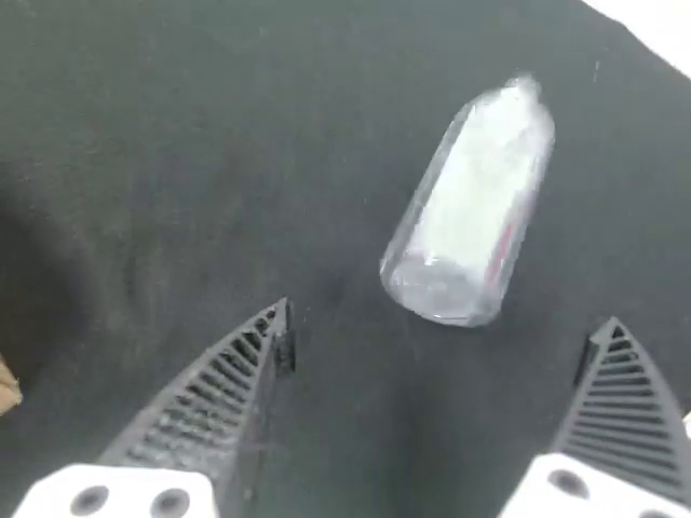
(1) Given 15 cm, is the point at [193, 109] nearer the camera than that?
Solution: No
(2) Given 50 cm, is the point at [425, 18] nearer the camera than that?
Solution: Yes
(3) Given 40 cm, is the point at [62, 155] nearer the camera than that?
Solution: Yes
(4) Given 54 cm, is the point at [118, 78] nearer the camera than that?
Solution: Yes
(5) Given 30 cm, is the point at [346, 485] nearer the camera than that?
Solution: Yes
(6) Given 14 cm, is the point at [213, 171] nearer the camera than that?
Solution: No
